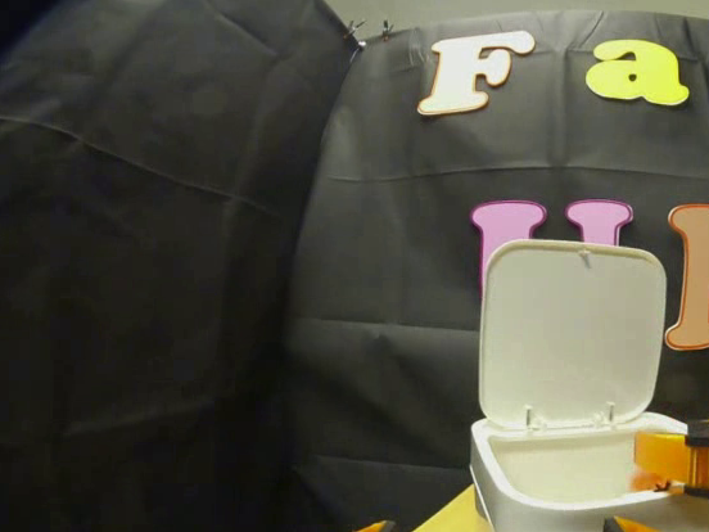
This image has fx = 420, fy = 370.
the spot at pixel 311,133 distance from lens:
37.0 in
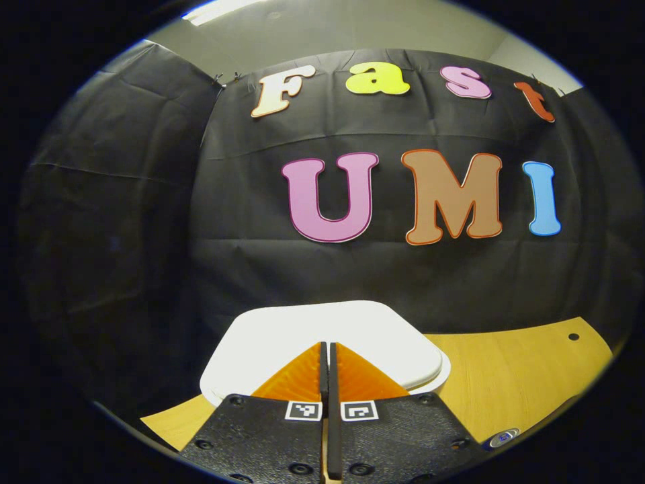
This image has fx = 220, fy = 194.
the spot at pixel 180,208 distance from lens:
25.6 in
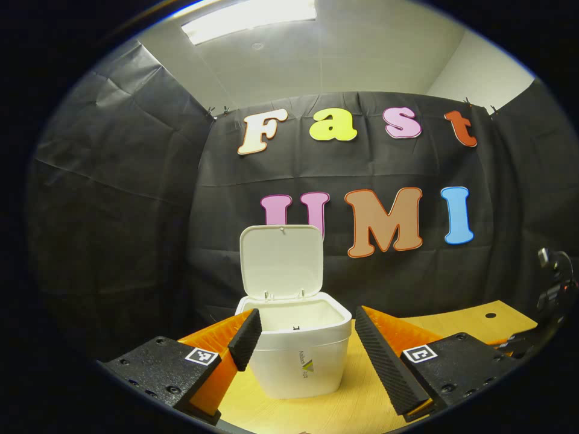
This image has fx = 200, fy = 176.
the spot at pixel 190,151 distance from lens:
34.2 in
